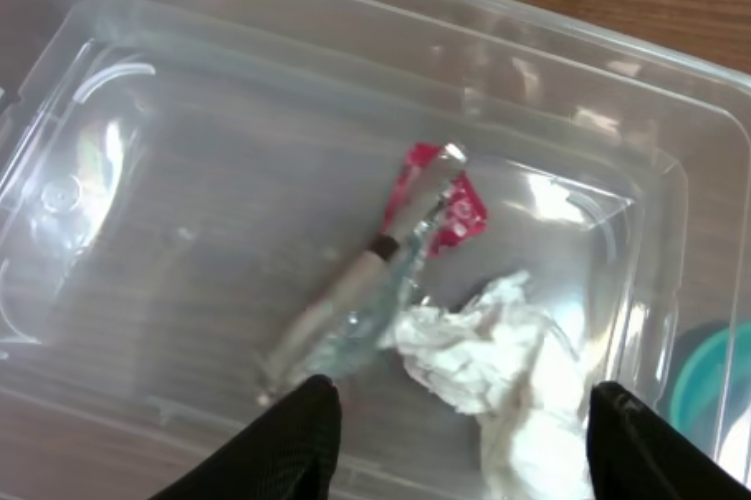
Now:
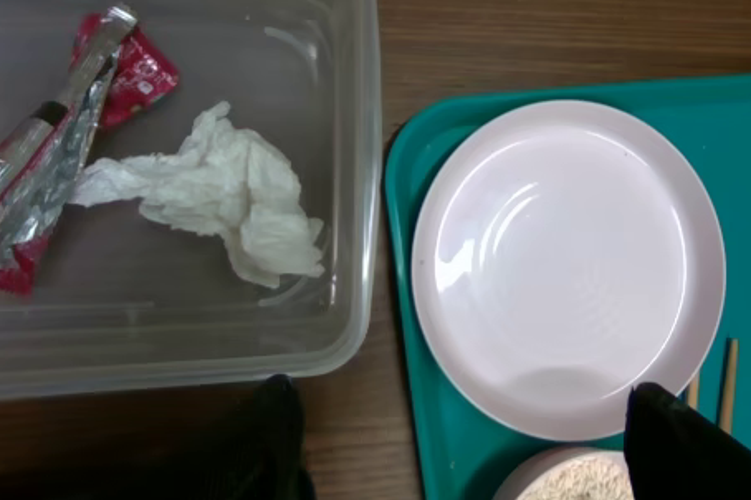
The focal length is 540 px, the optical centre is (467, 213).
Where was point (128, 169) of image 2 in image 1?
[410, 319]
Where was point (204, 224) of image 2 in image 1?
[465, 400]
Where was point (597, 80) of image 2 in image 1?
out of view
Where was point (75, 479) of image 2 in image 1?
out of view
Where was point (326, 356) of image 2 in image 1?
out of view
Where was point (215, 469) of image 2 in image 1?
on the gripper
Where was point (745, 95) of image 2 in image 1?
out of view
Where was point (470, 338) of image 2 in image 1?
out of view
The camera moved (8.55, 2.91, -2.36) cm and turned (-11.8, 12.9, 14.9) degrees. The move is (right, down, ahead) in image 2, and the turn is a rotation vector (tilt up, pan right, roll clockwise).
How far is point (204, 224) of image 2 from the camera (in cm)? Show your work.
In image 1: (465, 400)
Lens distortion: small
With the camera's turn undone = (465, 400) rotated by (11.8, -12.9, -14.9) degrees = (378, 295)
Parallax in x = 378 - 204 = 174 px
Pixels from centre = 378 - 467 = -89 px
Depth = (focal length * move right - pixels from centre * move ahead) / parallax = (540 * 8.55 - (-89) * (-2.36)) / 174 = (4617 - 210.04) / 174 = 4406.96 / 174 = 25.3 cm
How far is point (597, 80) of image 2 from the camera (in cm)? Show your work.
In image 1: out of view, so can't triangulate
Depth by eye ~ 33.7 cm
